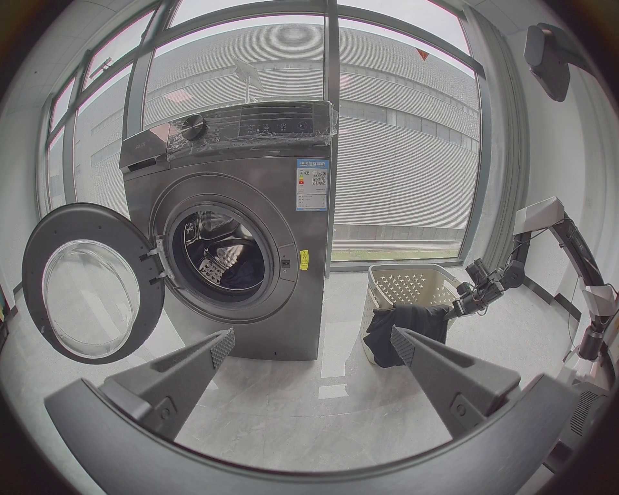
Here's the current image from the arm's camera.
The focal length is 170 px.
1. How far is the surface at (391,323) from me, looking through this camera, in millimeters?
424 millimeters
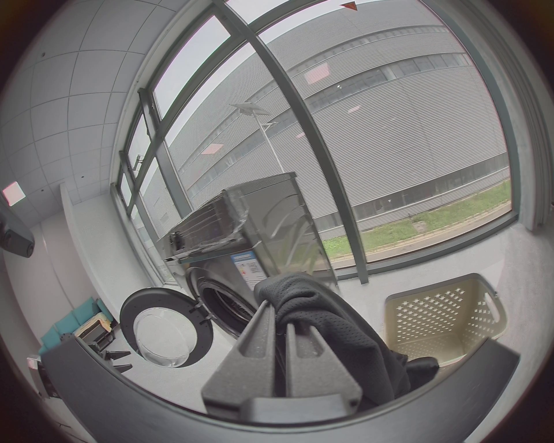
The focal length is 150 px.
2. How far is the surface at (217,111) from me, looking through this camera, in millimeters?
1020 millimeters
